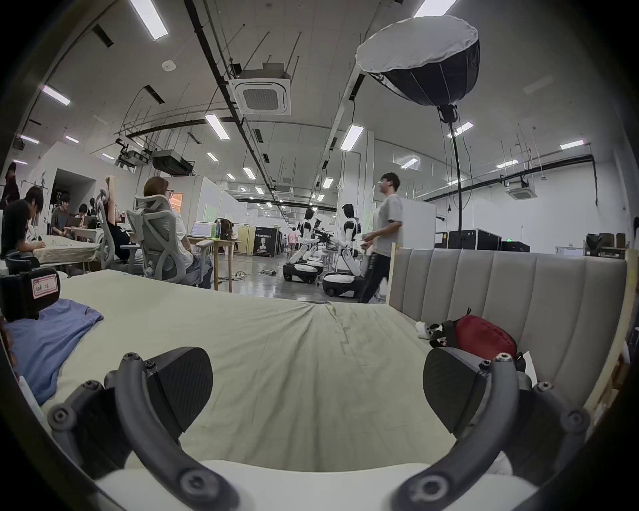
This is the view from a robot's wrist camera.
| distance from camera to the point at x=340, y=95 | 3.9 meters |
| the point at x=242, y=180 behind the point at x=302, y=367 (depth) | 7.1 meters |
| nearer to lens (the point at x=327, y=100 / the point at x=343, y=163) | The point at x=327, y=100 |
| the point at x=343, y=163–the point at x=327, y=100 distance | 2.3 meters |
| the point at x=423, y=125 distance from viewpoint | 4.5 meters |
